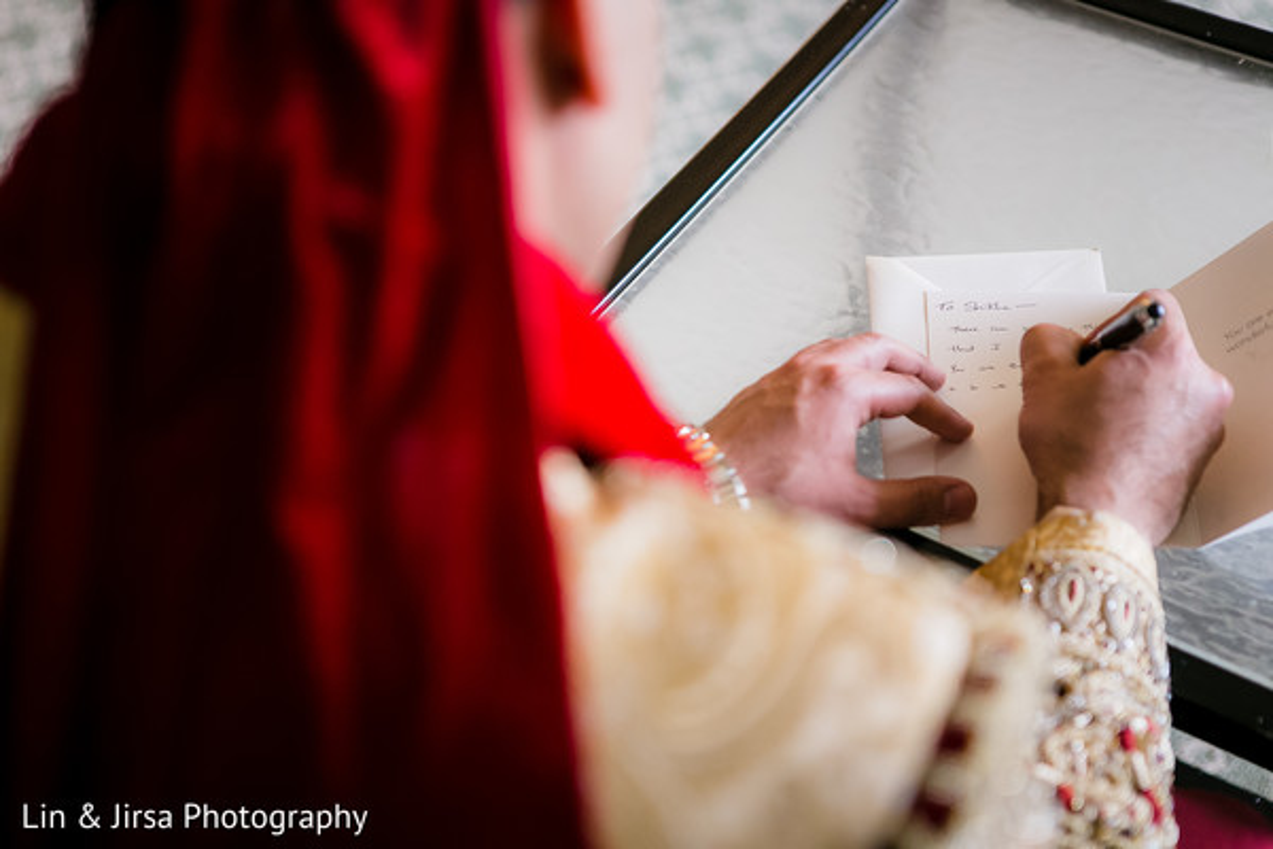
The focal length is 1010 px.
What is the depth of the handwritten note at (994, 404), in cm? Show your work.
Endpoints: (1001, 293), (1001, 548)
Actual size ≈ 16.0 cm
Size in pixels = 548 − 293 = 255 px
Depth = focal length × actual size ÷ size in pixels = 1010 × 16.0 ÷ 255 = 63.4 cm
